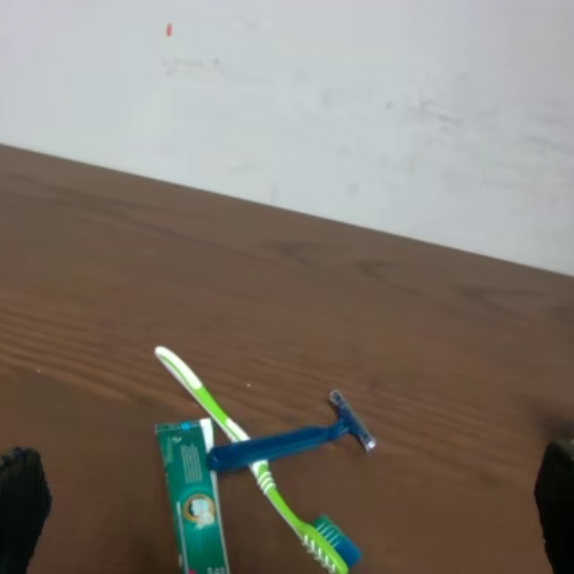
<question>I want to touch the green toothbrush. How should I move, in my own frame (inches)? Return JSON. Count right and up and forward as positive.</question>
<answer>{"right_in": 0.7, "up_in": -6.0, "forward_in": 4.2}</answer>
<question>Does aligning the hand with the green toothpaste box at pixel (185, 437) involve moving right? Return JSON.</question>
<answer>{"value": false}</answer>
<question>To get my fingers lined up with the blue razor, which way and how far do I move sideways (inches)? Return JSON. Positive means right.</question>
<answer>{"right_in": -1.0}</answer>
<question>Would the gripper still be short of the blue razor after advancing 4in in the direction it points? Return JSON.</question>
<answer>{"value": true}</answer>
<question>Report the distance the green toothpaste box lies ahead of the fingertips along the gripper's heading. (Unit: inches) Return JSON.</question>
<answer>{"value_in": 6.1}</answer>
